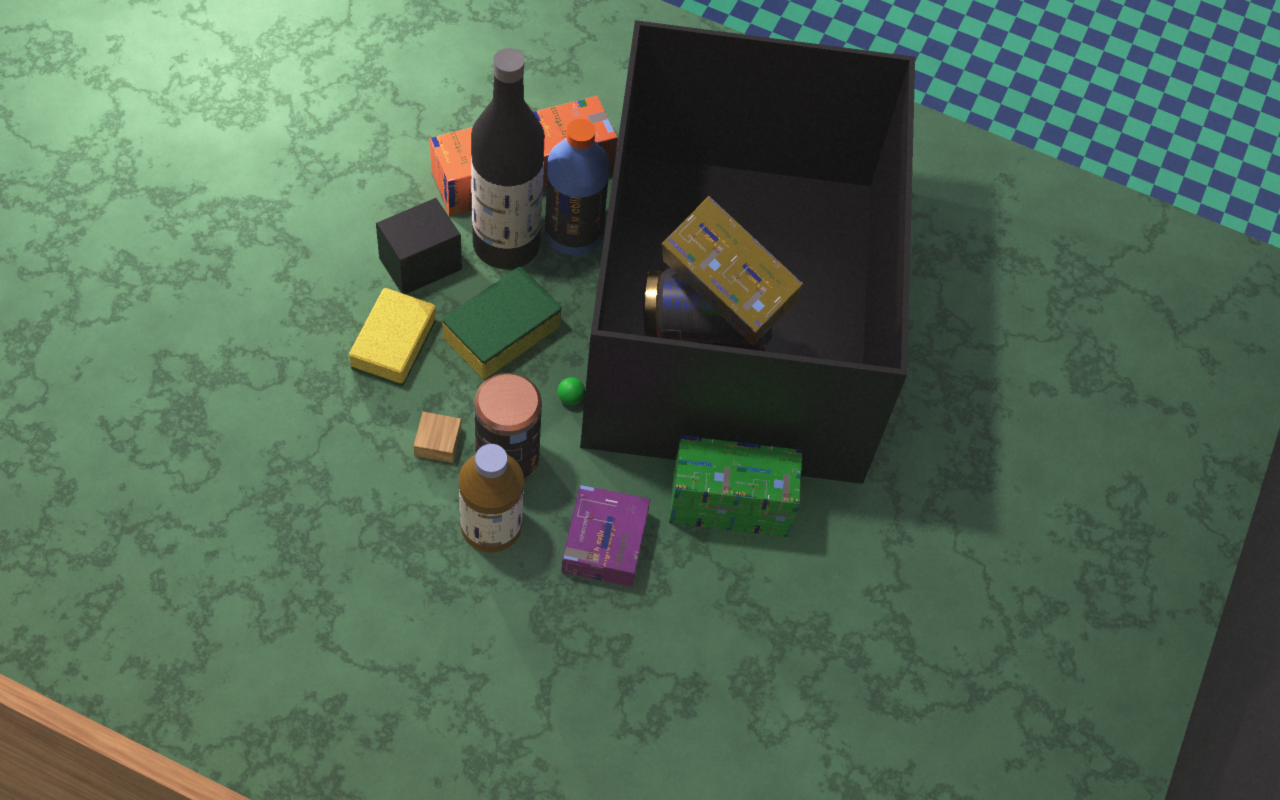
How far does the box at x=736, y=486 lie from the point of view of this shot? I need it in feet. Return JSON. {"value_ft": 5.5}
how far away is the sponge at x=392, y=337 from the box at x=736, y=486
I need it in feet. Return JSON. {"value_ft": 1.3}
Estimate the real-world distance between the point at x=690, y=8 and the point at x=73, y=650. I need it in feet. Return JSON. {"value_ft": 5.6}
